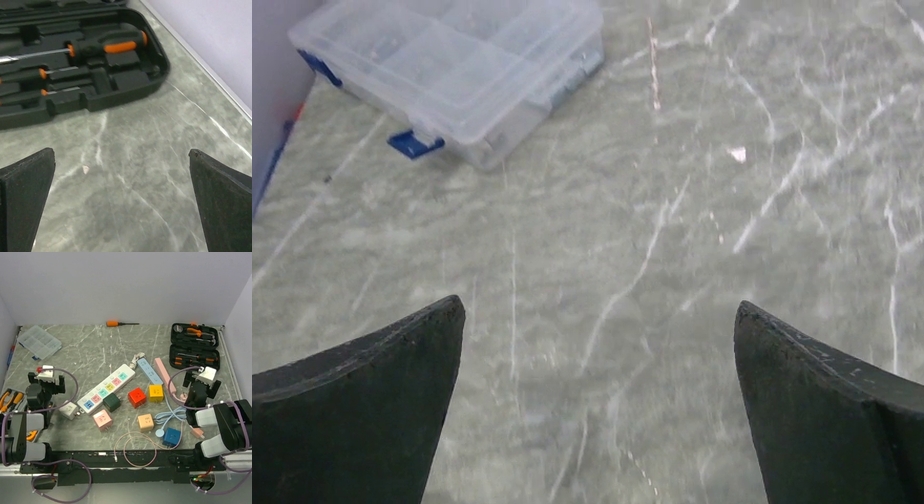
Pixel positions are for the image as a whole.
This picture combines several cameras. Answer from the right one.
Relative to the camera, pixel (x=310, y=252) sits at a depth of 29 cm.
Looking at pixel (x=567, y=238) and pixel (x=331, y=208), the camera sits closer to pixel (x=567, y=238).
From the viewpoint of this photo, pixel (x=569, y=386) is 22 cm away.
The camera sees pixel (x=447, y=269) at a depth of 27 cm.
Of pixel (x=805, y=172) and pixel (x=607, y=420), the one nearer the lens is pixel (x=607, y=420).
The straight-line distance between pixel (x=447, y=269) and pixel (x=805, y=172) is 22 cm.
